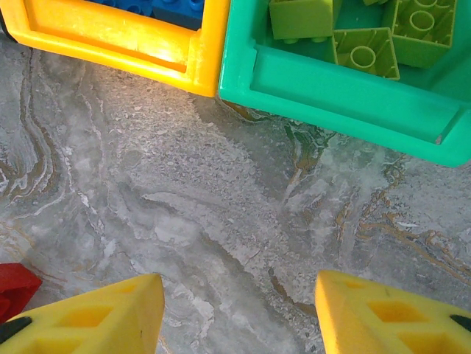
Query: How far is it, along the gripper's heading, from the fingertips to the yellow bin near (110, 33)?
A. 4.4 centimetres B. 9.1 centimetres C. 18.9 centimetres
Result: B.
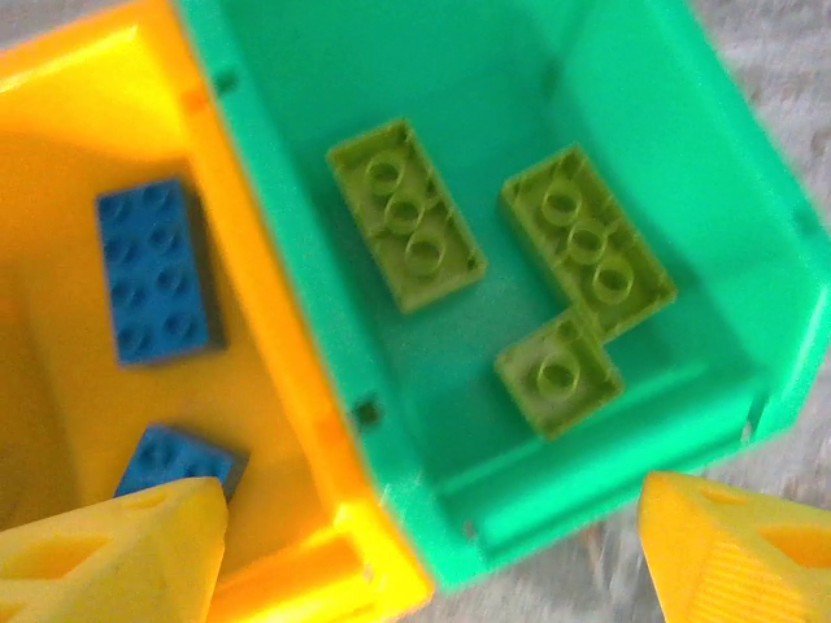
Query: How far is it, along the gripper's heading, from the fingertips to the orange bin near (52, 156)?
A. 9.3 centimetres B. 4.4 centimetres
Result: A.
